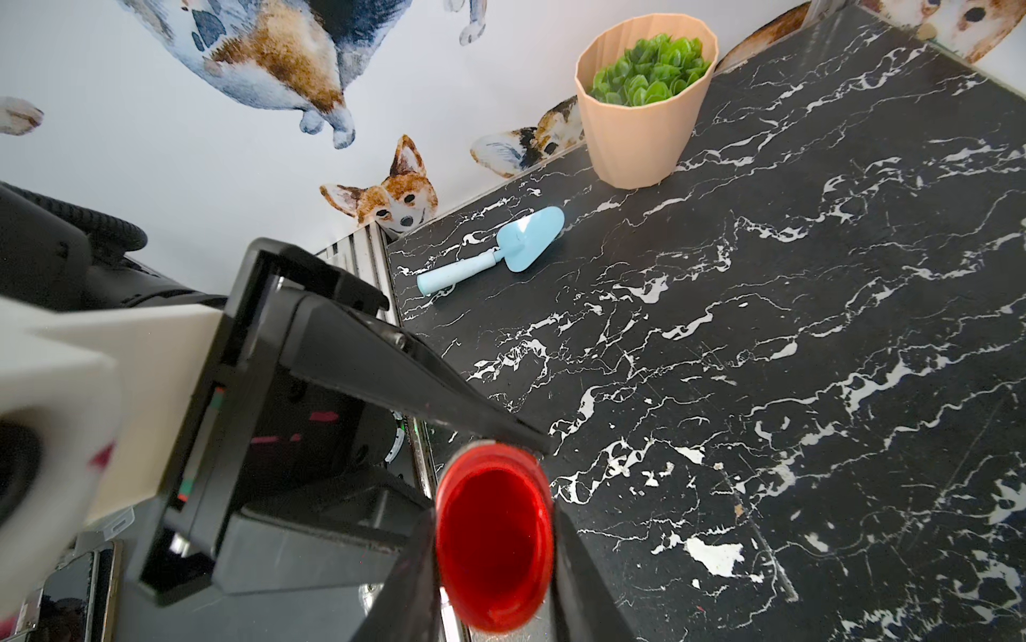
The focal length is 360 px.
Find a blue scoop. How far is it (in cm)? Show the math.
Pixel: (525, 235)
Edges: (446, 287), (564, 218)
Apparent span = sqrt((564 - 446)**2 + (287 - 218)**2) = 137 px
True span ~ 16.7 cm
Depth = focal length * true span / apparent span = 360 * 16.7 / 137 = 43.9 cm
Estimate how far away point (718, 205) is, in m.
0.406
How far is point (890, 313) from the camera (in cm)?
32.0
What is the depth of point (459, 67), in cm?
42.6
